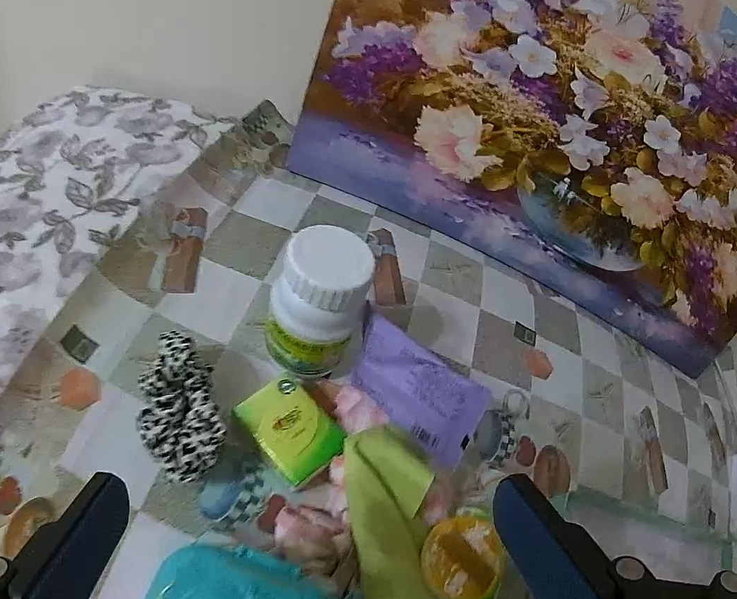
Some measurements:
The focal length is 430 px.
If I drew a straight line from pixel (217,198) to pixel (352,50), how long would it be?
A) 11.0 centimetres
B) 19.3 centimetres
B
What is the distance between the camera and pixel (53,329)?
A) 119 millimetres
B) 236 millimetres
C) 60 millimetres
B
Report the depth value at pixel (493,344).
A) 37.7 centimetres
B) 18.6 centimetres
A
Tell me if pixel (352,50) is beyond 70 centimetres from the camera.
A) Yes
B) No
B
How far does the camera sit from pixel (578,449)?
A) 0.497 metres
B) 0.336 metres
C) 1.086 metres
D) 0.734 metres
B
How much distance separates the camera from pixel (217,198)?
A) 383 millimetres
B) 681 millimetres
A
